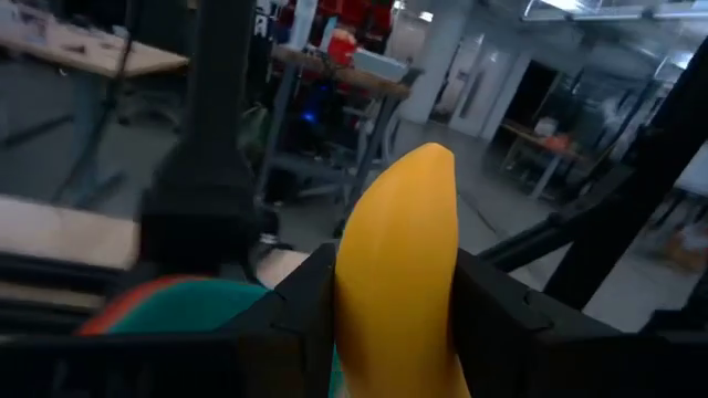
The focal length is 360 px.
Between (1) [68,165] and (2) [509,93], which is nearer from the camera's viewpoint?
(1) [68,165]

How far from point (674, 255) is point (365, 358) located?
5614 mm

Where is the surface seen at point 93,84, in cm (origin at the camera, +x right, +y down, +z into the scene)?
(-116.1, -52.1, 156.3)

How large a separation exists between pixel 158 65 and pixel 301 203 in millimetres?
1295

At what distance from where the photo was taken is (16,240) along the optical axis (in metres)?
0.358

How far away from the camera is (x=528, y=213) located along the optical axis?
4.437 metres

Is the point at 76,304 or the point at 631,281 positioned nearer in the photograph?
the point at 76,304

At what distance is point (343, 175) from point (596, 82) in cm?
491.9

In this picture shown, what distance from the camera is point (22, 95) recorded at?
2.704 m

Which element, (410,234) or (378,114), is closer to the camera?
(410,234)

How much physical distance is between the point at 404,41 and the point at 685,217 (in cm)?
432.7

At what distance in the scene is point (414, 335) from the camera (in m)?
0.082

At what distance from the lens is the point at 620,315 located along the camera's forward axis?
8.926ft

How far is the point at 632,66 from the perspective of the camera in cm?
502.8

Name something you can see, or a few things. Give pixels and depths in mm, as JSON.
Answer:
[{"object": "banana", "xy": [399, 249], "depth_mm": 82}]

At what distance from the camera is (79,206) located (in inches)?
71.34

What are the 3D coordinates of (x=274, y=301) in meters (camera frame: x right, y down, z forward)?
(-0.016, 0.019, 0.069)

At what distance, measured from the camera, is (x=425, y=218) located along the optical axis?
8.4 cm
